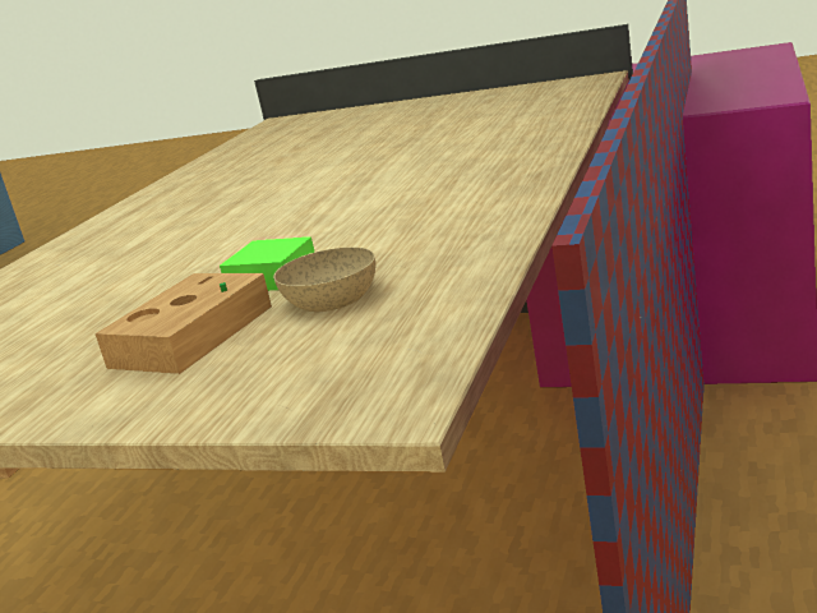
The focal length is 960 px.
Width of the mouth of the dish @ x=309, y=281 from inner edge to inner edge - 12.5 centimeters
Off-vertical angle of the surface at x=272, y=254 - 90 degrees
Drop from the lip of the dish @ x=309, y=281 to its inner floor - 4.2 centimeters
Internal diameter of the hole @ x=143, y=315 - 3.9 centimeters
